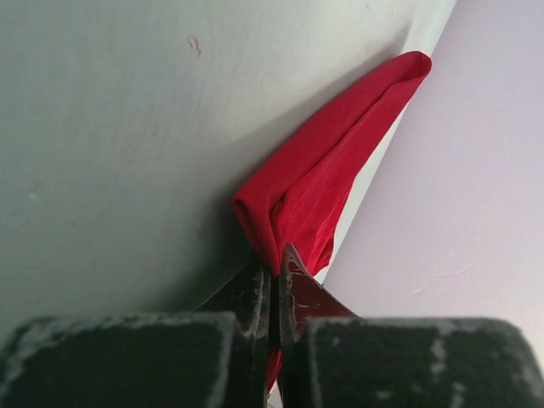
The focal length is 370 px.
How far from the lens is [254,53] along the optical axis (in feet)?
0.274

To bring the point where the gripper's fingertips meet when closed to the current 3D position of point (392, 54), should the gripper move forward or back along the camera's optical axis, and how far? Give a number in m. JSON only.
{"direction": "forward", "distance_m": 0.094}

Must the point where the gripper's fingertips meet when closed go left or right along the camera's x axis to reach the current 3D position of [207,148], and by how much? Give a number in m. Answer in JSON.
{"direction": "left", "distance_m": 0.017}

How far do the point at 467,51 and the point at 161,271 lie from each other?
654mm

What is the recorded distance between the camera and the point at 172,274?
0.097m

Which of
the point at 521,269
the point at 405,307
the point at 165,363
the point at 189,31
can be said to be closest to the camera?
the point at 165,363

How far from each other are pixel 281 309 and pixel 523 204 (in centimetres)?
65.0

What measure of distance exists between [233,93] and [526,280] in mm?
697

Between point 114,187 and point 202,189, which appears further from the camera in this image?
point 202,189

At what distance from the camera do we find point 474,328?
3.3 centimetres

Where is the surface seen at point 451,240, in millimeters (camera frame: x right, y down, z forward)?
(319, 66, 637)

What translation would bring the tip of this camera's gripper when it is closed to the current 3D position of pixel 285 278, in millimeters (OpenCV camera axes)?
(1, 2, -48)

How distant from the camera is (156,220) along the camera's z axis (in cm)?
7.9

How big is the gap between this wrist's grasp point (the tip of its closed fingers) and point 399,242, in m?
0.577

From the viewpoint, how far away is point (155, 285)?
0.303 feet

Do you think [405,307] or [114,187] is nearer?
[114,187]

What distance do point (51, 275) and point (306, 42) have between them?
8.9 centimetres

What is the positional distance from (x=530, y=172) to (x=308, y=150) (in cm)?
60.1

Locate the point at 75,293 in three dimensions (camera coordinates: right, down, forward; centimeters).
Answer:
(-3.5, 1.6, 6.6)

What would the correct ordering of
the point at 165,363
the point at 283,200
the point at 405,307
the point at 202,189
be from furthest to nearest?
the point at 405,307 > the point at 283,200 > the point at 202,189 > the point at 165,363

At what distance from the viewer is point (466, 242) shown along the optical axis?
0.629 meters

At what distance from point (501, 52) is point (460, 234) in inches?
11.89

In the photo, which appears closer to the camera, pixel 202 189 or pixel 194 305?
pixel 202 189

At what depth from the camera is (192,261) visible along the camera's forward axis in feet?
0.346

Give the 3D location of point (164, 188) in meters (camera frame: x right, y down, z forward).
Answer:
(-0.022, -0.003, 0.076)

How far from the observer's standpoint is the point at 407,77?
0.734 feet

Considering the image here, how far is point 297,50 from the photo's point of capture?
0.341 ft
